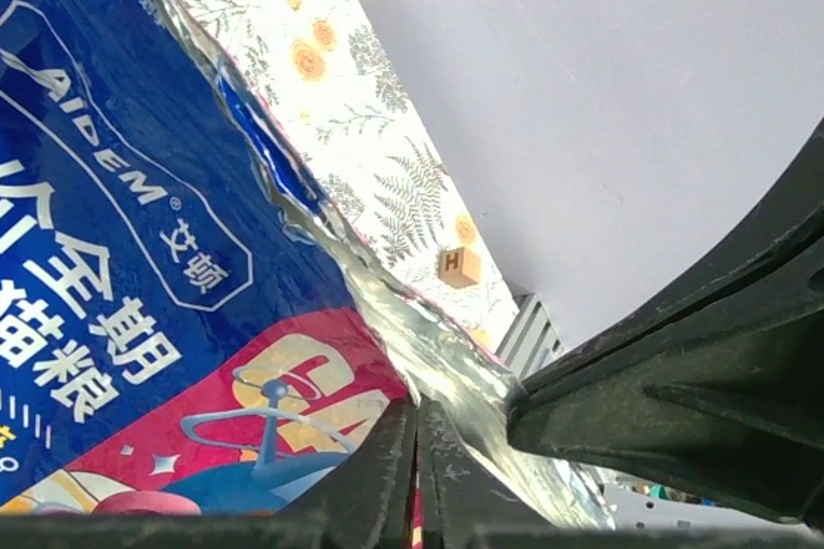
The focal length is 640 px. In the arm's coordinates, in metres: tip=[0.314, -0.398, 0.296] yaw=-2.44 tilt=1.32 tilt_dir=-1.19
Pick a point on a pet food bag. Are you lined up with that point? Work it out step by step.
Pet food bag: at (87, 347)
Going straight down, the gripper lands at: (338, 422)
Error right in the image ≈ -0.049 m
Error up in the image ≈ 0.018 m
Image right, in the arm's axes = (cos(yaw), sin(yaw)) = (cos(-2.44), sin(-2.44)) = (-0.764, -0.645)
Image up, in the arm's axes = (-sin(yaw), cos(yaw)) = (0.645, -0.764)
Move = error right × image right + error up × image up = -0.049 × (-0.764, -0.645) + 0.018 × (0.645, -0.764) = (0.049, 0.018) m
New position = tip + move = (0.314, -0.398) + (0.049, 0.018) = (0.363, -0.380) m
Distance to move = √(0.049² + 0.018²) = 0.052 m
Lined up (within 0.02 m)? 0.052 ≥ 0.02, so no
